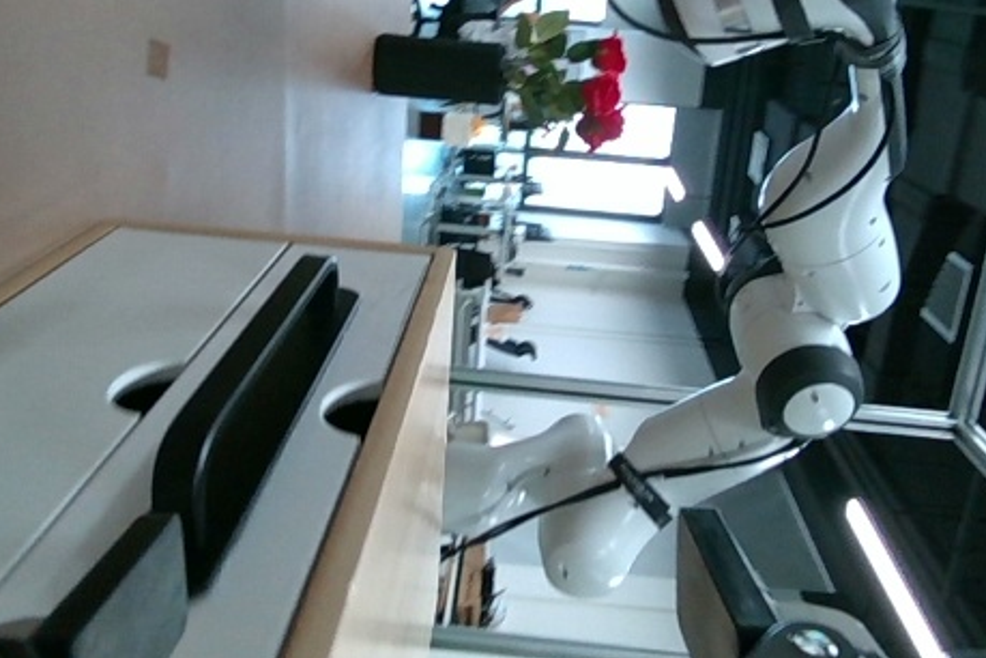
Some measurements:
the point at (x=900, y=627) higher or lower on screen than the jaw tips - lower
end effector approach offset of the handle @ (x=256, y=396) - 10.9 cm
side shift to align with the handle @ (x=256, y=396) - 6.6 cm to the left
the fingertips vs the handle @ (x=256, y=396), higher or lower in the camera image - lower
